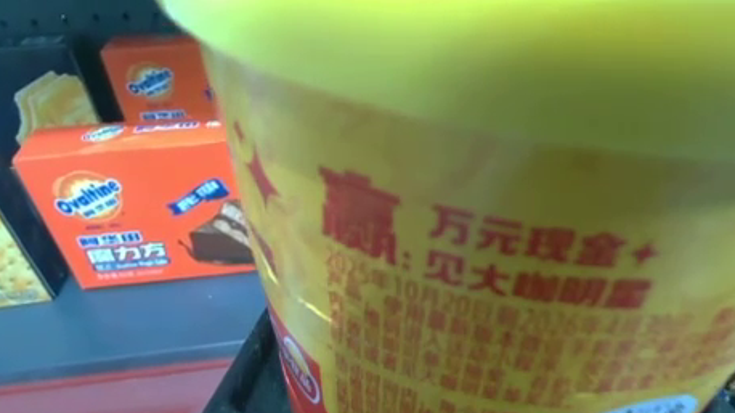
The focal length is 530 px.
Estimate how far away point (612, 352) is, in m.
0.048
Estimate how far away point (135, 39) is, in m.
0.433
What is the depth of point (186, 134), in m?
0.305
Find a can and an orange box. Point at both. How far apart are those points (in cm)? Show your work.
Can: pixel (564, 172), depth ≈ 3.6 cm
Orange box: pixel (129, 185), depth ≈ 30.7 cm
Difference in the image plane ≈ 17.9 cm
Depth difference = 30.7 − 3.6 = 27.1 cm
Total distance = √(difference in the image plane² + depth difference²) = √(17.9² + 27.1²) = 32.5 cm
